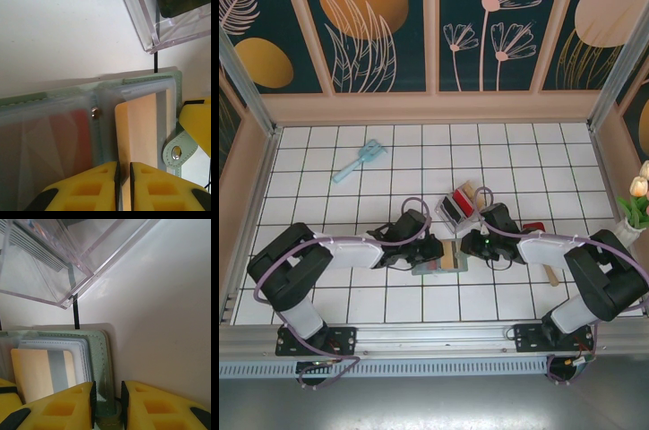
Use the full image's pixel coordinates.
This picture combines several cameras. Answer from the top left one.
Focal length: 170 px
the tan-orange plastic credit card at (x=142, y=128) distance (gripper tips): 2.6 cm
